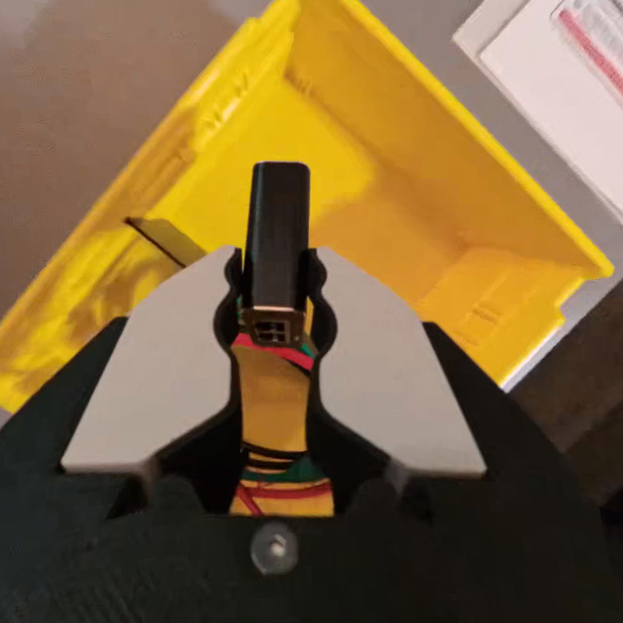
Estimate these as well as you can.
the spot at pixel [108, 185] camera depth	25.7 cm
camera distance difference the spot at pixel [592, 334] vs the spot at pixel [277, 401]	89.5 cm
the spot at pixel [552, 250] depth from viewpoint	23.2 cm
